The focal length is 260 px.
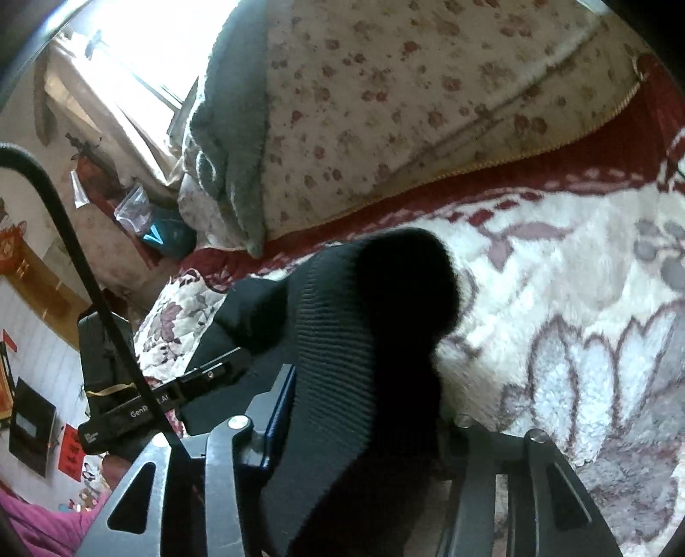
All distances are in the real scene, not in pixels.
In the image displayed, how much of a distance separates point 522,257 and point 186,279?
806 millimetres

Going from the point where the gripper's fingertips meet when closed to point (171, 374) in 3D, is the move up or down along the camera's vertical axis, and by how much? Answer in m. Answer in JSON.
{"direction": "down", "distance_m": 0.142}

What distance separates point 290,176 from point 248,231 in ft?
0.568

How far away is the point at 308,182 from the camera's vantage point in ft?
1.505

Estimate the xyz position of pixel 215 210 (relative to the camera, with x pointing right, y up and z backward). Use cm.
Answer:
(-39.9, 29.1, -70.9)

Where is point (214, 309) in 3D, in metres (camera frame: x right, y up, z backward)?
(-0.339, -0.014, -0.630)

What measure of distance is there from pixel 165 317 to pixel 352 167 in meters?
0.623

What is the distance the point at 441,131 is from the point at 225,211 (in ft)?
1.878

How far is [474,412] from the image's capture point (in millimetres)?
111

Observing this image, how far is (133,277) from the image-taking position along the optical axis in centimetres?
129.8

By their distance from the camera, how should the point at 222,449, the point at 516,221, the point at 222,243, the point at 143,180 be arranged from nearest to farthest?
the point at 222,449, the point at 516,221, the point at 222,243, the point at 143,180

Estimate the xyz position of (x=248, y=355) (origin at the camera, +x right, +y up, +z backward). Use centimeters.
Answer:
(-7.7, -4.1, -20.1)

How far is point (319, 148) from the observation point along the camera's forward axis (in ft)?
1.358

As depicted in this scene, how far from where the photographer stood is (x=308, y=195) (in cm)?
47.4

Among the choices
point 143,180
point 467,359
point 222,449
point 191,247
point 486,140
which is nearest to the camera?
point 222,449

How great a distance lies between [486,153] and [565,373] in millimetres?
302

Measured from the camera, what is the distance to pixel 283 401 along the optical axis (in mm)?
92

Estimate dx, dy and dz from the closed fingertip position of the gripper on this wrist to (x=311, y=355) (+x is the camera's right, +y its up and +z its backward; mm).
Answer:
(-14, 17, 30)

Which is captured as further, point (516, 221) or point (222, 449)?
point (516, 221)

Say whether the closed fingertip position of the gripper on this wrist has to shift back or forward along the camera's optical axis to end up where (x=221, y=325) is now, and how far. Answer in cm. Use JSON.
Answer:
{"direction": "forward", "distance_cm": 9.3}

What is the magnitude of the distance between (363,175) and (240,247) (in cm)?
44.1

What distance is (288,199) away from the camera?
508 millimetres

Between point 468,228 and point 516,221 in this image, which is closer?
point 516,221

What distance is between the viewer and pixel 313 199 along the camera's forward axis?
0.472 m

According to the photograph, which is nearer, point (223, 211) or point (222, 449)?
point (222, 449)

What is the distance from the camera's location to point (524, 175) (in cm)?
22.0

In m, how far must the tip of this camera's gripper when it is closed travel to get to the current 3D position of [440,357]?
0.057
